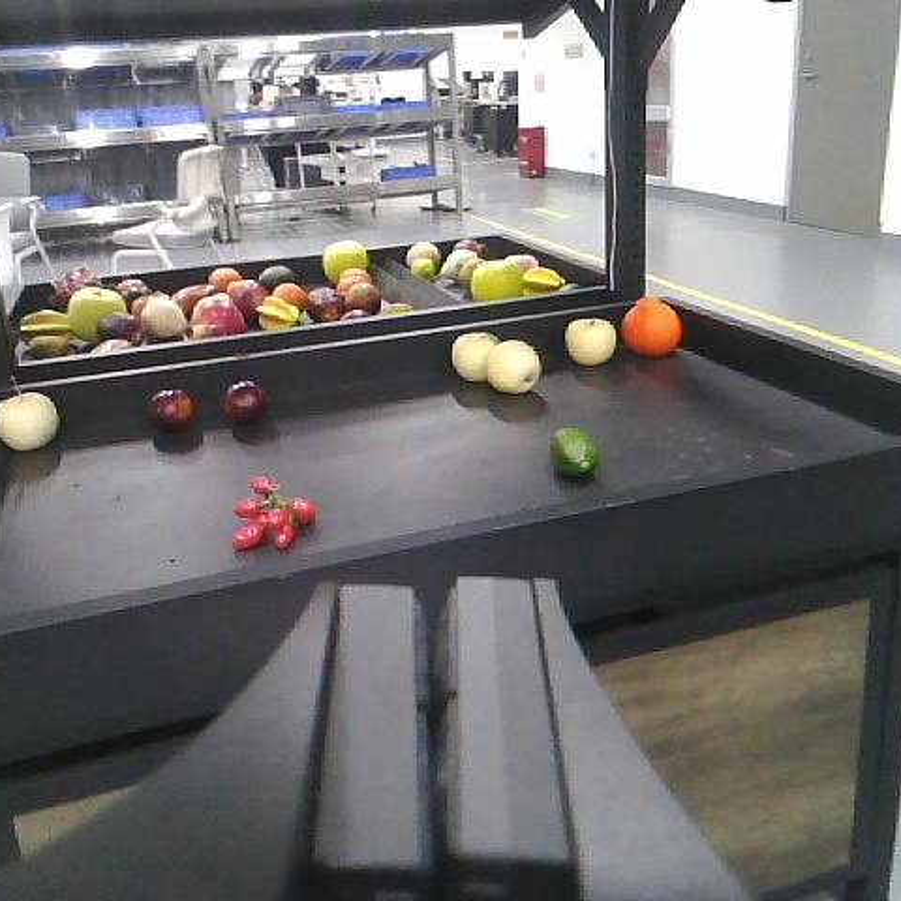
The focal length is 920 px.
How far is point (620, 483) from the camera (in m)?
1.043
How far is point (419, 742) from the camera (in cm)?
8.9
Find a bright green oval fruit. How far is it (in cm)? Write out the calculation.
Position in the image: (573, 449)
Edge pixels: (552, 451), (599, 451)
Span in the image = 599 - 552 = 47 px
Actual span: about 5.3 cm
Distance from the camera = focal length * actual span / span in the image = 920 * 5.3 / 47 = 103.7 cm
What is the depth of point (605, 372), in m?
1.450
